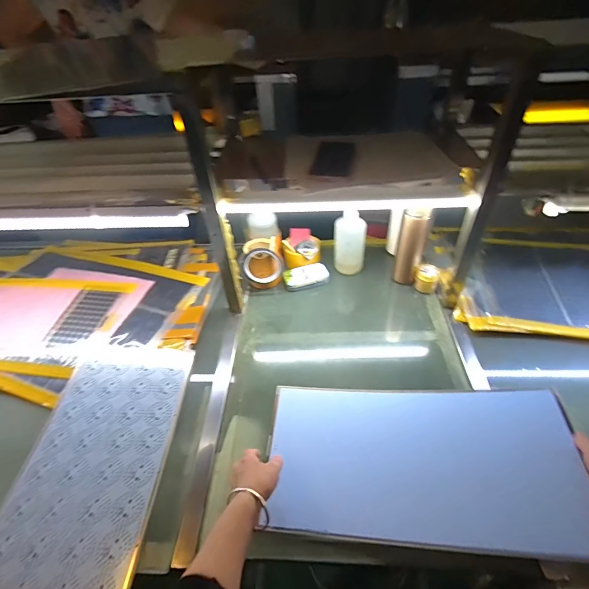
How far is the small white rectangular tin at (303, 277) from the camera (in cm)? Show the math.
Edge pixels: (284, 282), (328, 271)
True span ≈ 11.8 cm
Span in pixels = √((328 - 284)² + (282 - 271)²) = 45 px
Focal length ≈ 350 px
Depth = focal length × true span / span in pixels = 350 × 11.8 / 45 = 91.8 cm
